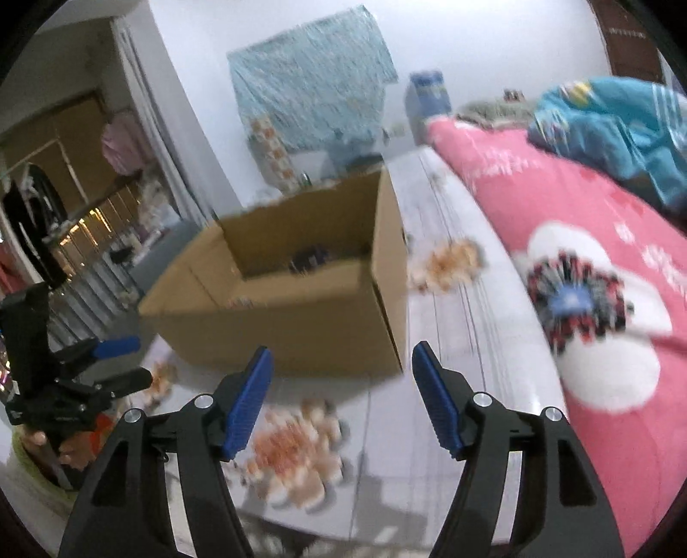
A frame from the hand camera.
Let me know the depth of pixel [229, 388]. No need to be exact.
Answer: 8 cm
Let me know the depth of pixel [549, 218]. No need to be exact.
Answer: 24 cm
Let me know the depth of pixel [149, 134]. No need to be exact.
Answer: 133 cm
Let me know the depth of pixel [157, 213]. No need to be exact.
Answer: 159 cm
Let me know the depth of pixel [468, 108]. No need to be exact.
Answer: 66 cm
